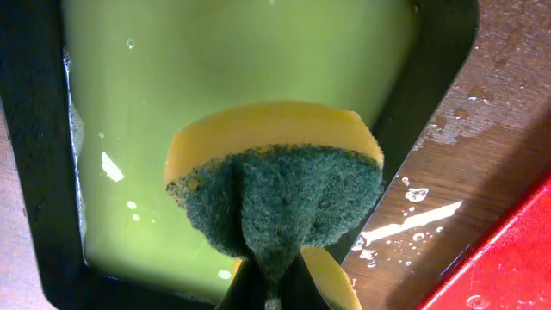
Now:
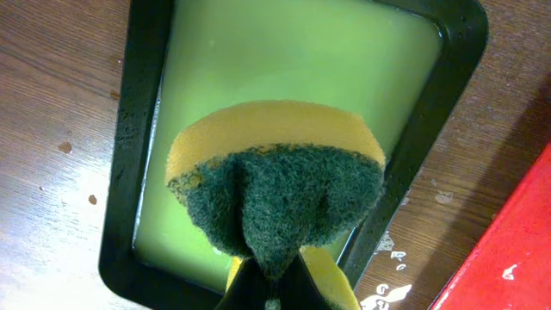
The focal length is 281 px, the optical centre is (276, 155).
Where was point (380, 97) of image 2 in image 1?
[343, 93]
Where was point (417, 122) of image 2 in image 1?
[387, 125]
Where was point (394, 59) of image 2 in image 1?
[360, 45]
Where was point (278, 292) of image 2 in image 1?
on the gripper
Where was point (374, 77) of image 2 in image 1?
[336, 69]
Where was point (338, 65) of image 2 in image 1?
[290, 56]
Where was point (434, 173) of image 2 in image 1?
[406, 172]
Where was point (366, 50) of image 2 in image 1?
[323, 34]
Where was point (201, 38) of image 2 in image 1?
[108, 26]
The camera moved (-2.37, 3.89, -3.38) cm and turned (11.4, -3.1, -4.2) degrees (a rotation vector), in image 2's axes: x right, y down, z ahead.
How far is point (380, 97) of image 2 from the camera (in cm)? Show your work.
Match in image 1: (343, 93)
Lens distortion: small
With the camera's turn undone = (343, 93) rotated by (-11.4, 3.1, 4.2) degrees = (360, 155)
Shift in y = 155 - 97 = 58 px
Pixels from centre = 155 - 155 = 0 px
Depth = (focal length × move down - pixels from centre × move ahead) / shift = (281 × 3.89 - 0 × (-3.38)) / 58 = (1093.09 - 0) / 58 = 1093.09 / 58 = 18.8 cm
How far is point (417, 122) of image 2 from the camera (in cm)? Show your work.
Match in image 1: (387, 125)
Lens distortion: small
With the camera's turn undone = (387, 125) rotated by (-11.4, 3.1, 4.2) degrees = (405, 190)
Shift in y = 190 - 122 = 68 px
Pixels from centre = 190 - 155 = 35 px
Depth = (focal length × move down - pixels from centre × move ahead) / shift = (281 × 3.89 - 35 × (-3.38)) / 68 = (1093.09 - (-118.3)) / 68 = 1211.39 / 68 = 17.8 cm
